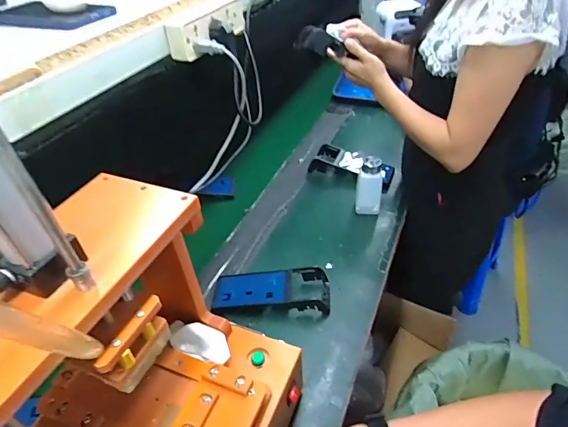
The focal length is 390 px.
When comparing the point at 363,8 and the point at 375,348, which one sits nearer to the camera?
the point at 375,348

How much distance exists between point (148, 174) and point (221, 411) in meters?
0.836

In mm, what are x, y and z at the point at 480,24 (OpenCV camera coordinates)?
(302, -288, 606)

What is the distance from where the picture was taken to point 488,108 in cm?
65.6

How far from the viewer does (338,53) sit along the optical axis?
764mm

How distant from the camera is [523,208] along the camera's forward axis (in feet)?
4.269

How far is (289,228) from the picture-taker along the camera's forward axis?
87.3 centimetres

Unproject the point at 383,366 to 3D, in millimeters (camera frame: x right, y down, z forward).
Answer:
(312, 477, 1191)

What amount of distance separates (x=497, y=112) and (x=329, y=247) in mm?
397

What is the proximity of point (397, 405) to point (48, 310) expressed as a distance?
82.7 centimetres

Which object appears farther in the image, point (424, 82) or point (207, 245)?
point (207, 245)

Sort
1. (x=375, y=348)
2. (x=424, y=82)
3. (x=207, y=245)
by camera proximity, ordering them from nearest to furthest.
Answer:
(x=424, y=82)
(x=375, y=348)
(x=207, y=245)

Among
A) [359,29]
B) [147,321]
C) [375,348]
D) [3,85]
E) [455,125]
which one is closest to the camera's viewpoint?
[147,321]

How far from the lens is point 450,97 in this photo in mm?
697

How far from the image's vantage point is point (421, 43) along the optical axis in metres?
0.756

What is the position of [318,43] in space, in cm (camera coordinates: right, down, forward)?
(6.6, -31.8, 75.3)

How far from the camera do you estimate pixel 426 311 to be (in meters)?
1.105

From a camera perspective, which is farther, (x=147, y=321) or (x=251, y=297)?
(x=251, y=297)

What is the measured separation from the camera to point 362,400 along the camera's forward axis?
940 mm

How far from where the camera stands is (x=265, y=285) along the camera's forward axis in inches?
28.39

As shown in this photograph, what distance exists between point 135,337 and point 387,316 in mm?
952

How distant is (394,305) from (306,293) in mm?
507

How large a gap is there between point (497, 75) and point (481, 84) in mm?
27
